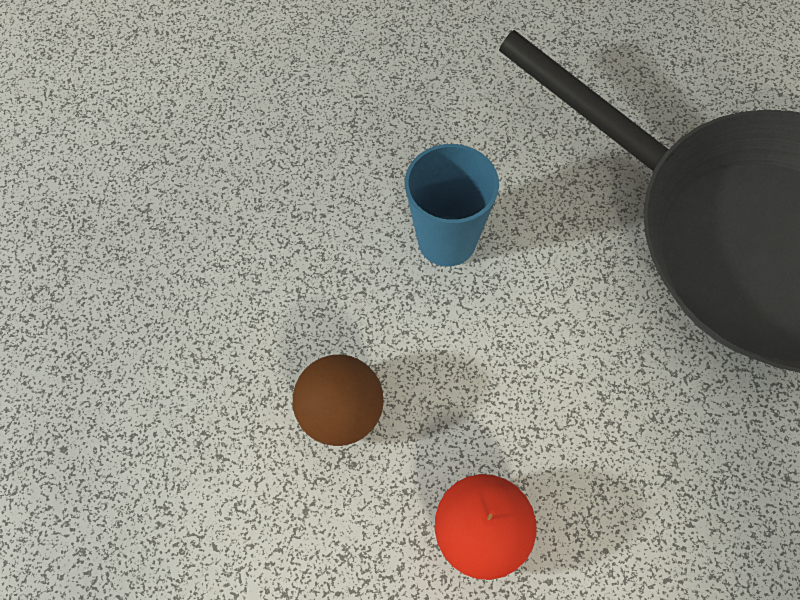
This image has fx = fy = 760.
**Question:** Teleop here, how wide is the ball at (337, 400) so I can set the jaws?
A: 10 centimetres
B: 15 centimetres
C: 6 centimetres
D: 4 centimetres
**Answer:** C

**Question:** closer to camera: the cup at (450, 196) or the ball at (337, 400)?
A: the cup
B: the ball
**Answer:** B

